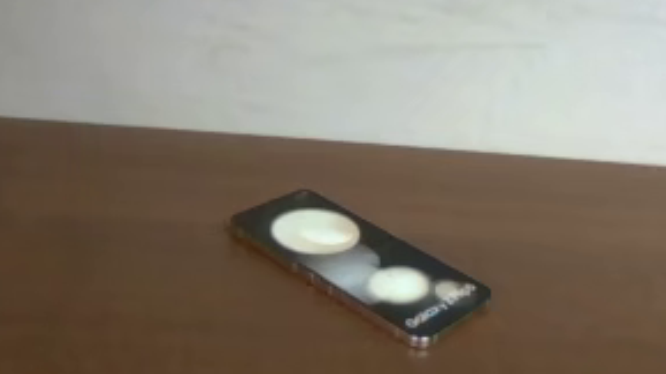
- Work out how far the black phone seen at <360, 271> is from the camera's viewpoint. Round it.
- 18 inches
- Give me the range from the camera to pixel <261, 15>. Round it.
- 23 inches
- How much distance lies between the black phone seen at <360, 271> and pixel <584, 361>, point to point? Round it.
- 6 inches
